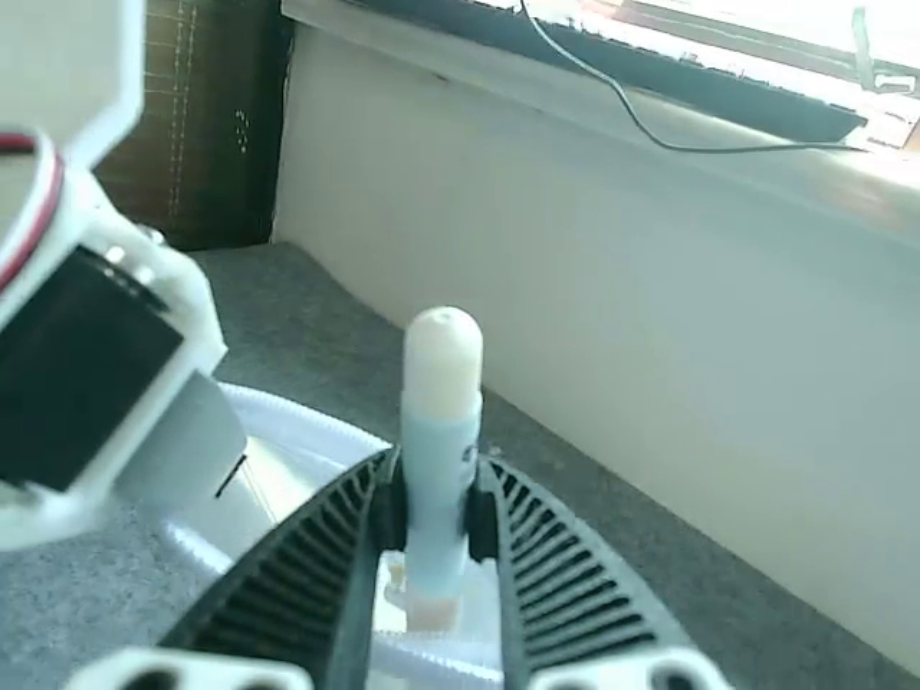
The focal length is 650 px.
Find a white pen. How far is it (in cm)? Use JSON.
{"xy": [442, 355], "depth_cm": 10.7}
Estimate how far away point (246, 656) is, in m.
0.078
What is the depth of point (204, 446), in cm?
12.1
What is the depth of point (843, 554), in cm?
40.4
